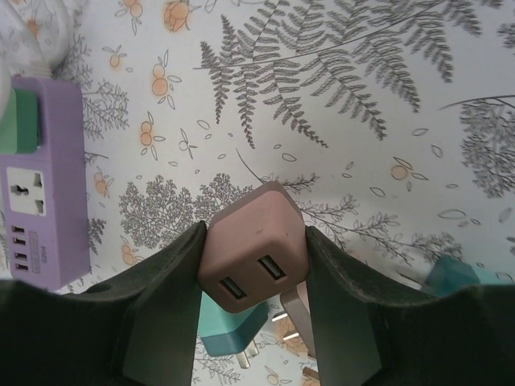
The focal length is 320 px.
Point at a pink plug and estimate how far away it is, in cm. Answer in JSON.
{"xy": [253, 273], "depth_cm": 11.6}
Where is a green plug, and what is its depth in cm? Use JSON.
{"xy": [20, 121], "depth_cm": 19.7}
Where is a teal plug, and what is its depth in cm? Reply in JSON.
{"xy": [229, 330], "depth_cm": 16.8}
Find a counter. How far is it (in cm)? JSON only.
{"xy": [362, 161], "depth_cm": 16.6}
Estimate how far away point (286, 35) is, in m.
0.17
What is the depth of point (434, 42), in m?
0.14
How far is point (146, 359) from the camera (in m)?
0.07
